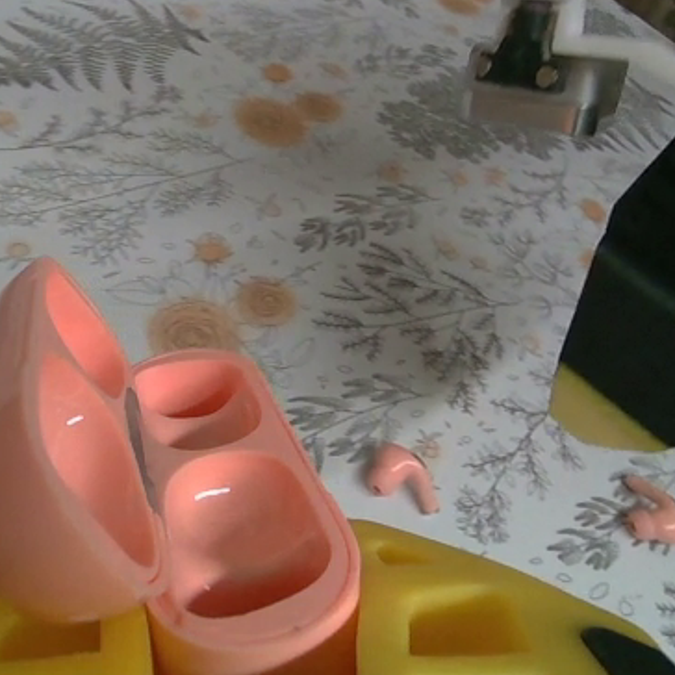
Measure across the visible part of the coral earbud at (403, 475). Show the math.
True size ≈ 2.5 cm
Edge pixels: (373, 463), (432, 487)
Size in pixels = √((432 - 373)² + (487 - 463)²) = 64 px
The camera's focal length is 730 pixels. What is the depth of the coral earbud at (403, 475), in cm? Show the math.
Distance = focal length · true size / size in pixels = 730 · 2.5 / 64 = 28.5 cm
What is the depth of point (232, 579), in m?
0.07
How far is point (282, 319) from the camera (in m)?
0.34
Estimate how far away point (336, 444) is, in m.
0.30
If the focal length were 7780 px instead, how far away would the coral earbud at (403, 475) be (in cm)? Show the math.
Distance = focal length · true size / size in pixels = 7780 · 2.5 / 64 = 303.9 cm
